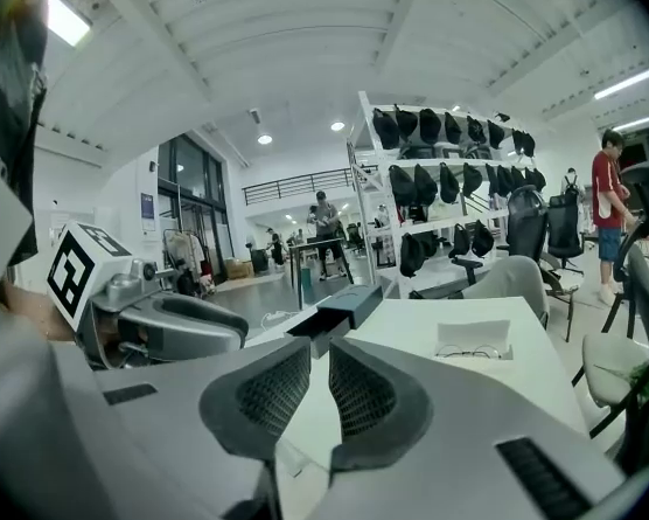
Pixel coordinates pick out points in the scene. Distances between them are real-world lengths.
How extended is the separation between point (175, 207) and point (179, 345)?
514.4 centimetres

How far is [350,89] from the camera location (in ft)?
5.374

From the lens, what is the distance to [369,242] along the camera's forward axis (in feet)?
5.215

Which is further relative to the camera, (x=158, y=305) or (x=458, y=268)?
(x=458, y=268)

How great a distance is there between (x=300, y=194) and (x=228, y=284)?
4.078 meters

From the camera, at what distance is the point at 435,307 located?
54.0 centimetres

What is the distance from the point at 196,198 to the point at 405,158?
210.41 inches

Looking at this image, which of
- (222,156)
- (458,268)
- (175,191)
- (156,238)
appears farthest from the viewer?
(222,156)

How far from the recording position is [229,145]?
5139 mm

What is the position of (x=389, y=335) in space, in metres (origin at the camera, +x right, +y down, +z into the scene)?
(0.180, 0.212, 0.460)

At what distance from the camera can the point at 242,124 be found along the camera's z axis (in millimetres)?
4362

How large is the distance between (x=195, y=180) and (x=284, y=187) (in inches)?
123.34

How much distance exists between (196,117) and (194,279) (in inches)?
126.01

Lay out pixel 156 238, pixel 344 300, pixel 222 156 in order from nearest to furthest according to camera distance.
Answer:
pixel 344 300 → pixel 156 238 → pixel 222 156

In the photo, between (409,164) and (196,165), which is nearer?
(409,164)

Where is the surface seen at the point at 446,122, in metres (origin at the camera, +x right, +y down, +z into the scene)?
(0.899, -0.993, 0.939)

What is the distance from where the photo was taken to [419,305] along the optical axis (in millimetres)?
589

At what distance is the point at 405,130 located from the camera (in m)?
0.937

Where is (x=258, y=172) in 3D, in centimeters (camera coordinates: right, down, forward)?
(-258.6, -343.3, 625.4)

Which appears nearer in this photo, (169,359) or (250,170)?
(169,359)

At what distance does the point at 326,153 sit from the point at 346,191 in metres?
1.681

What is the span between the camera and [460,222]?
3.459 ft

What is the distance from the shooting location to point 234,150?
5.485m
